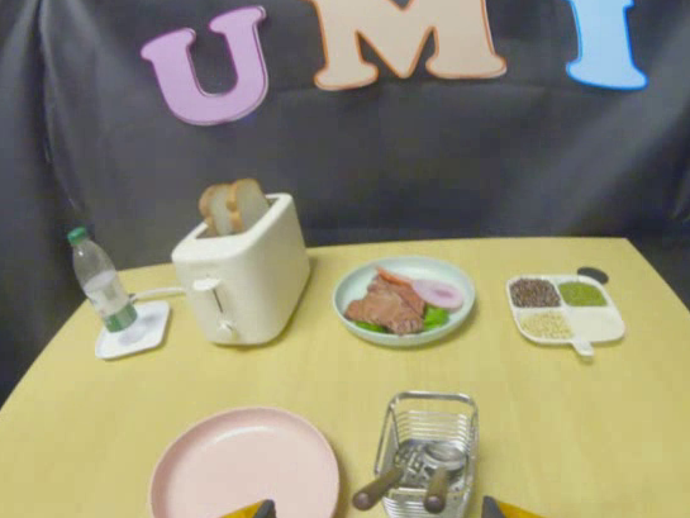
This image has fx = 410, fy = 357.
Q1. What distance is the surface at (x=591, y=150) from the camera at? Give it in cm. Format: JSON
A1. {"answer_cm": 66.5}

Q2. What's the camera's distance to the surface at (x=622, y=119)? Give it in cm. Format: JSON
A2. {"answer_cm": 61.3}

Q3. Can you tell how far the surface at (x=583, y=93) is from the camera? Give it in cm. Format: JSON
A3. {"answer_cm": 61.9}

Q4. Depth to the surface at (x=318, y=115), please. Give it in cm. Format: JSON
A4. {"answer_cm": 75.2}

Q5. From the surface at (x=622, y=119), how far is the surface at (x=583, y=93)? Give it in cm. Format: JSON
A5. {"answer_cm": 9.3}

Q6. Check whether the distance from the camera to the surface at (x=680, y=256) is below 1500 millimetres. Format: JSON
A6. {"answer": true}

